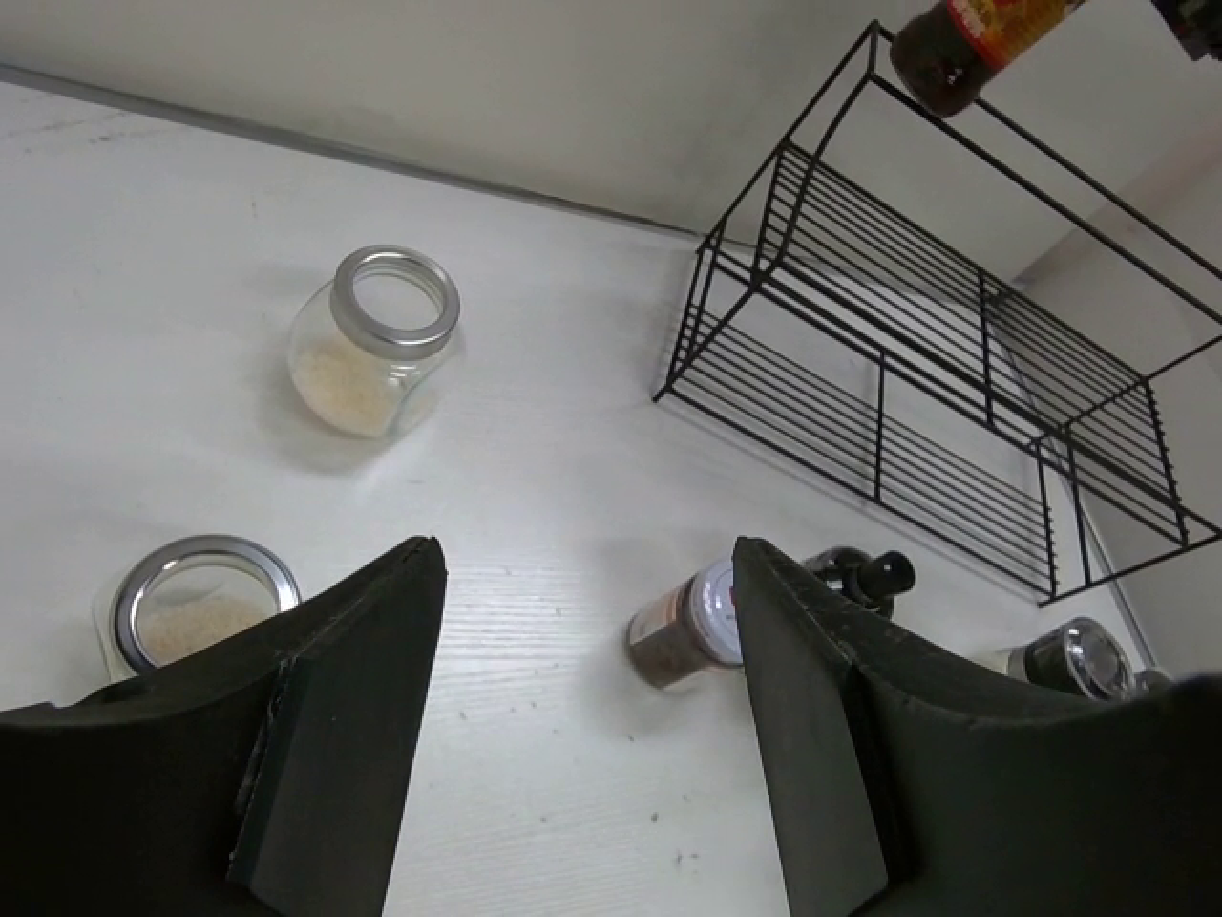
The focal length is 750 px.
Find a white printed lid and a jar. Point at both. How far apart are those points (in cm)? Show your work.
White printed lid: pixel (715, 619), depth ≈ 41.4 cm
Jar: pixel (367, 342), depth ≈ 39.7 cm
Offset across the image ≈ 24.0 cm
Depth offset = 41.4 − 39.7 = 1.7 cm
Distance = √(offset across the image² + depth offset²) = √(24.0² + 1.7²) = 24.1 cm
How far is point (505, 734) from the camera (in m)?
0.428
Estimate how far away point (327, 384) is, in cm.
42.6
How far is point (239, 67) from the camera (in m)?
0.526
